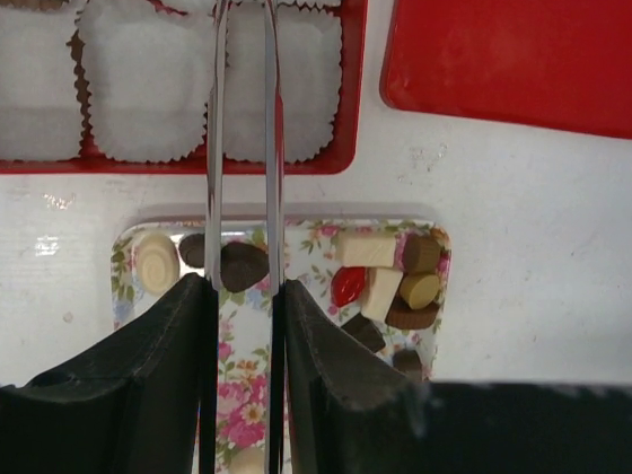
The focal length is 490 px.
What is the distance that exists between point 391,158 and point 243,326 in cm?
14.5

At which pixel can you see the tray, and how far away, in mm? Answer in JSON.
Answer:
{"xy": [316, 247], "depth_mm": 317}

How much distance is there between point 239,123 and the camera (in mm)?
278

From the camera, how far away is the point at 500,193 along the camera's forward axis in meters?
0.339

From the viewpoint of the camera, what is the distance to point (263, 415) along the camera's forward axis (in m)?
0.347

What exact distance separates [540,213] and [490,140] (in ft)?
0.219

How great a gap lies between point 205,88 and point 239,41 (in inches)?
1.24

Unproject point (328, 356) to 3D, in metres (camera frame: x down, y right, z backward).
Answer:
(0.021, 0.002, -0.087)

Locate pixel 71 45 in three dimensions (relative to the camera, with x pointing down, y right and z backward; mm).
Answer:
(-94, -120, -225)

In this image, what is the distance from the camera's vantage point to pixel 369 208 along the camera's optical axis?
0.320 metres

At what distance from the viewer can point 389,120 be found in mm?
306

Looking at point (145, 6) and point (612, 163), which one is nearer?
point (145, 6)

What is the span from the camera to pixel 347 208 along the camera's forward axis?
316 millimetres

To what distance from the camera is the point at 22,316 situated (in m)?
0.289

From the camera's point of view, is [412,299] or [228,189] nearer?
[228,189]

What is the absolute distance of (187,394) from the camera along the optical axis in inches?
3.86

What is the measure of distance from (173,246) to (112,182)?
0.172 feet

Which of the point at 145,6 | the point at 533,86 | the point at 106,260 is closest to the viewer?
the point at 145,6

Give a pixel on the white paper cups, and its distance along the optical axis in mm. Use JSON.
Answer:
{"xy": [148, 81], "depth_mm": 261}
